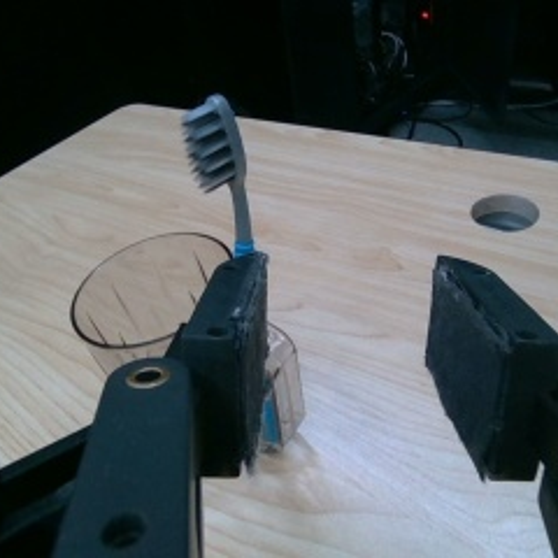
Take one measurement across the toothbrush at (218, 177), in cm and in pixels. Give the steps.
True span ≈ 1.6 cm
Edges: (199, 182), (244, 171)
Span in the image = √((244 - 199)² + (182 - 171)²) = 46 px
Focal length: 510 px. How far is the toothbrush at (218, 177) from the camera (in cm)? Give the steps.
Distance = focal length · true span / span in the image = 510 · 1.6 / 46 = 17.7 cm
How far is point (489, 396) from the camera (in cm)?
7.8
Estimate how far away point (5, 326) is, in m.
0.39
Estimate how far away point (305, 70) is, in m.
1.58
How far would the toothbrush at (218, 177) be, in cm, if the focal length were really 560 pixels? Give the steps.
Distance = focal length · true span / span in the image = 560 · 1.6 / 46 = 19.5 cm
